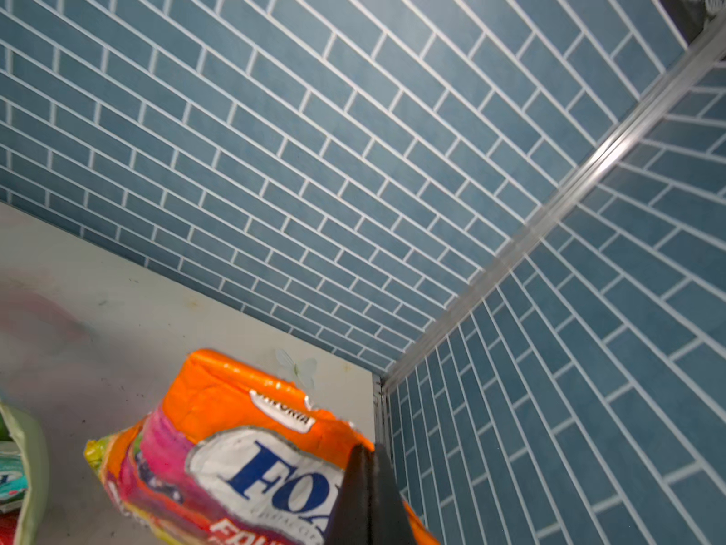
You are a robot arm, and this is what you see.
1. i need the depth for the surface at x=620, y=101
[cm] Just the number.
52.6
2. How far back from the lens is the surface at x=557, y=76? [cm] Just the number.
50.9
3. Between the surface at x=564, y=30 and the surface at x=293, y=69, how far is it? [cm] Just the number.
42.3
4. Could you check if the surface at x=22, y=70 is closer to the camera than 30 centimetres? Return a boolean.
False
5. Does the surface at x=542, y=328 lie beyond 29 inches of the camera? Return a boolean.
False
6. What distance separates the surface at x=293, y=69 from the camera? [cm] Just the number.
51.0
